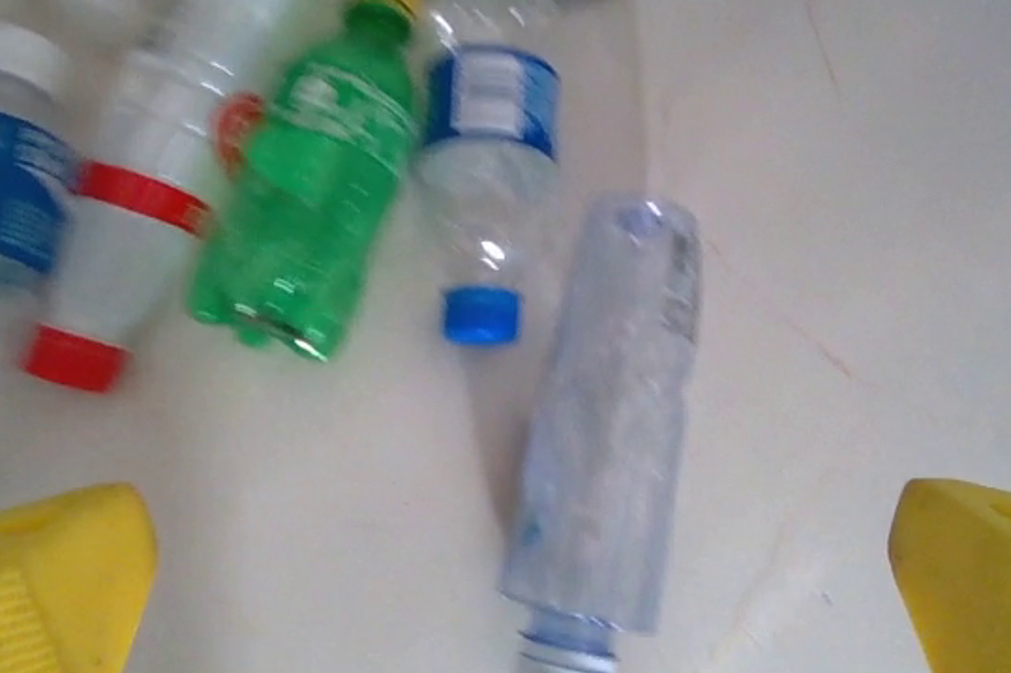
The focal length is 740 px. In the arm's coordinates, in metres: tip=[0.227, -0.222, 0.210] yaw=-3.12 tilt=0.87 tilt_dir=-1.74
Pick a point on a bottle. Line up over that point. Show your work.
Bottle: pixel (588, 552)
Where the gripper would land: (405, 544)
Gap right in the image ≈ 0.057 m
Gap up in the image ≈ -0.004 m
Image right, in the arm's axes = (cos(yaw), sin(yaw)) = (cos(-3.12), sin(-3.12)) = (-1.000, -0.022)
Image up, in the arm's axes = (-sin(yaw), cos(yaw)) = (0.022, -1.000)
Move = gap right × image right + gap up × image up = 0.057 × (-1.000, -0.022) + (-0.004) × (0.022, -1.000) = (-0.057, 0.003) m
Target = tip + move = (0.227, -0.222) + (-0.057, 0.003) = (0.170, -0.219) m
Length of the move = √((-0.057)² + 0.003²) = 0.057 m
Lined up before moving (within 0.02 m)? 0.057 ≥ 0.02, so no
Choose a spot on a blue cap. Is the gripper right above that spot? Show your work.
Blue cap: pixel (479, 314)
Where the gripper would land: (405, 544)
Gap right in the image ≈ 0.022 m
Gap up in the image ≈ 0.079 m
Image right, in the arm's axes = (cos(yaw), sin(yaw)) = (cos(-3.12), sin(-3.12)) = (-1.000, -0.022)
Image up, in the arm's axes = (-sin(yaw), cos(yaw)) = (0.022, -1.000)
Move = gap right × image right + gap up × image up = 0.022 × (-1.000, -0.022) + 0.079 × (0.022, -1.000) = (-0.020, -0.079) m
Target = tip + move = (0.227, -0.222) + (-0.020, -0.079) = (0.207, -0.301) m
Length of the move = √((-0.020)² + (-0.079)²) = 0.081 m
Lined up (within 0.02 m)? 0.081 ≥ 0.02, so no
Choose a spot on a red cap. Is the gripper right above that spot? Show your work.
Red cap: pixel (62, 358)
Where the gripper would land: (405, 544)
Gap right in the image ≈ -0.119 m
Gap up in the image ≈ 0.058 m
Image right, in the arm's axes = (cos(yaw), sin(yaw)) = (cos(-3.12), sin(-3.12)) = (-1.000, -0.022)
Image up, in the arm's axes = (-sin(yaw), cos(yaw)) = (0.022, -1.000)
Move = gap right × image right + gap up × image up = -0.119 × (-1.000, -0.022) + 0.058 × (0.022, -1.000) = (0.120, -0.055) m
Target = tip + move = (0.227, -0.222) + (0.120, -0.055) = (0.347, -0.277) m
Length of the move = √(0.120² + (-0.055)²) = 0.132 m
Lined up (within 0.02 m)? 0.132 ≥ 0.02, so no
